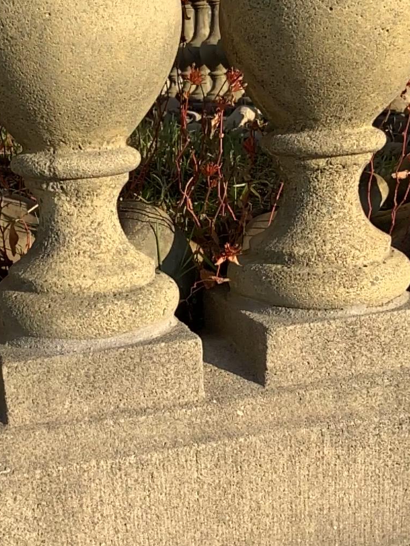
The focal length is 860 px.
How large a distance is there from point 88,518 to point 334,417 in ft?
0.85

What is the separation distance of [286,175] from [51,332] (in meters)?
0.29

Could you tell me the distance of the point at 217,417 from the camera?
0.81m

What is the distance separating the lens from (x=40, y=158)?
81 centimetres

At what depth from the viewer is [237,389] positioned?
2.71 feet

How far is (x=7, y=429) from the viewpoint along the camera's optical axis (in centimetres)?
75

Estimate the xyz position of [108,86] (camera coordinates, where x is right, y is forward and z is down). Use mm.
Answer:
(-82, 735, -157)

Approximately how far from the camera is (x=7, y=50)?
713 millimetres

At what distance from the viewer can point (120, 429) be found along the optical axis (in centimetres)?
78

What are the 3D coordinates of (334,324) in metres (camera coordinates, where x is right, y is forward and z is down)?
(0.13, 0.86, 0.05)

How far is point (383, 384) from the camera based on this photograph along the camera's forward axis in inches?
34.1

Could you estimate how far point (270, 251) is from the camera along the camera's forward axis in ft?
2.94

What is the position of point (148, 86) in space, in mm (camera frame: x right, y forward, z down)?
(-50, 773, -164)

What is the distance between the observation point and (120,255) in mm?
813
